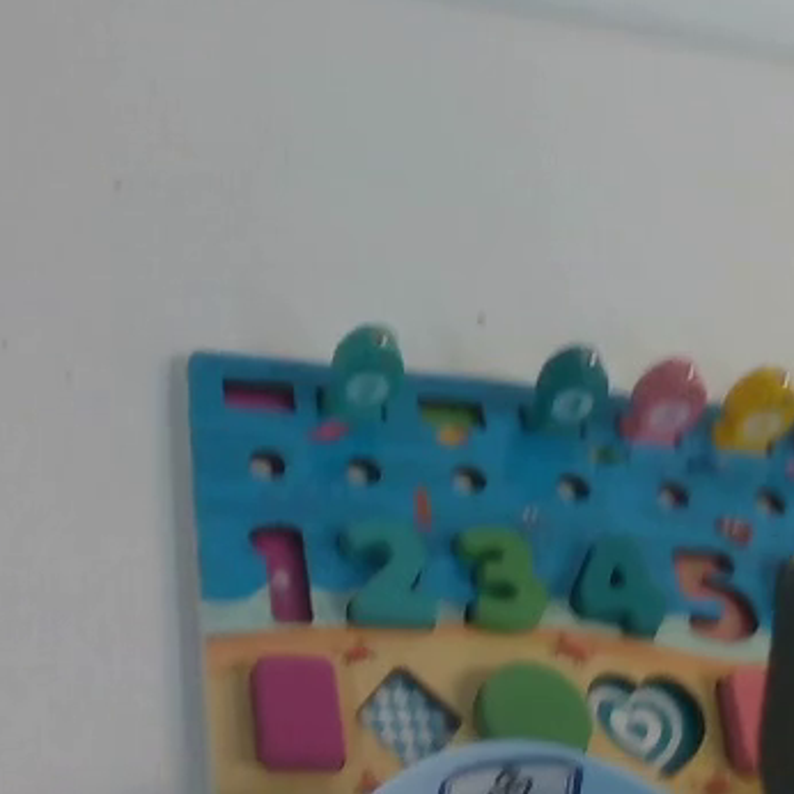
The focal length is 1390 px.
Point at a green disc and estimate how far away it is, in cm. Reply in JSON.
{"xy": [528, 698], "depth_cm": 39.5}
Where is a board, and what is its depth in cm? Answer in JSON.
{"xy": [446, 561], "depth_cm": 43.1}
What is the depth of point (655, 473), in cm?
48.9
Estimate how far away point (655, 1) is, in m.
0.743
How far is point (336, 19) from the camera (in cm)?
67.0
